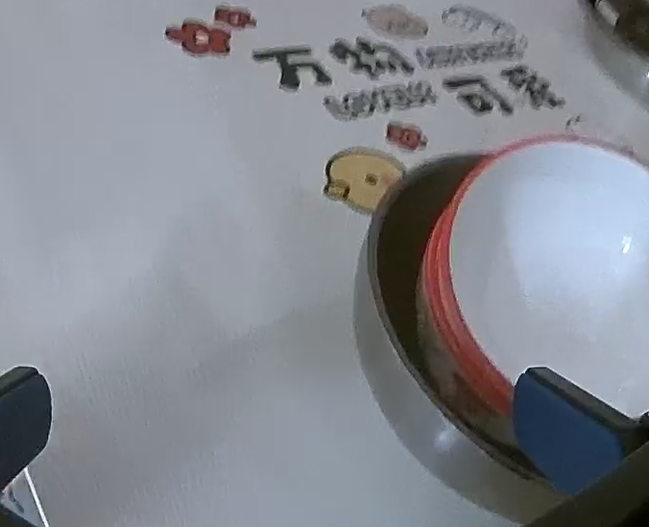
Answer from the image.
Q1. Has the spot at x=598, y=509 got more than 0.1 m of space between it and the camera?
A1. no

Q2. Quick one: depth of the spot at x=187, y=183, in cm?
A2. 26 cm

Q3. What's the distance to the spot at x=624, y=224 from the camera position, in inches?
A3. 8 in

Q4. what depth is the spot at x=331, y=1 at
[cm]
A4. 39 cm

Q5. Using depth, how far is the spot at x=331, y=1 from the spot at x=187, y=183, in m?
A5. 0.19 m

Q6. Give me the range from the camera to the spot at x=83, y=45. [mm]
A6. 297 mm

